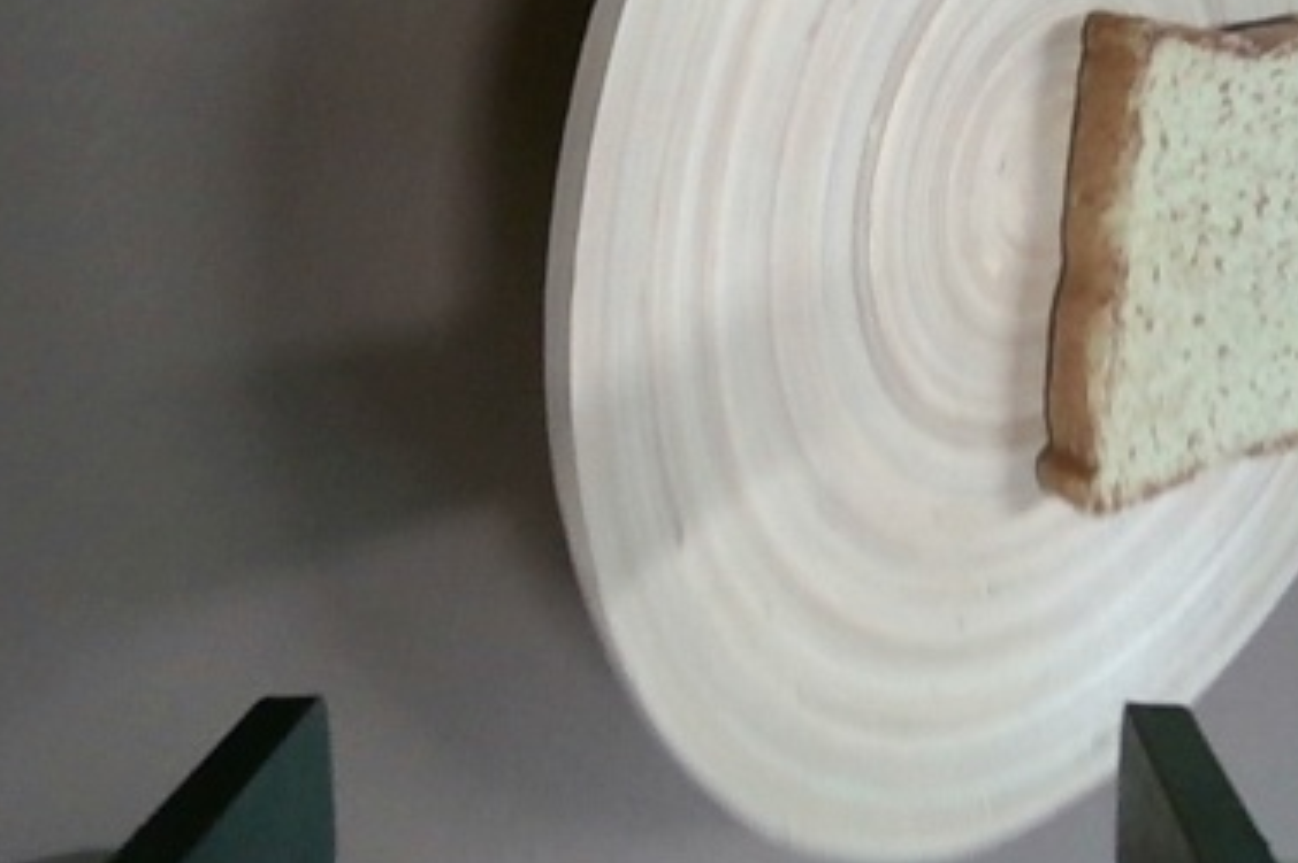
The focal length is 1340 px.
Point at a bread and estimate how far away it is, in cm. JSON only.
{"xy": [1285, 184], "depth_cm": 32.8}
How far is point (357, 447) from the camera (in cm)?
21.7
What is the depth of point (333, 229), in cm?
20.4
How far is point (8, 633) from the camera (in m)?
0.186
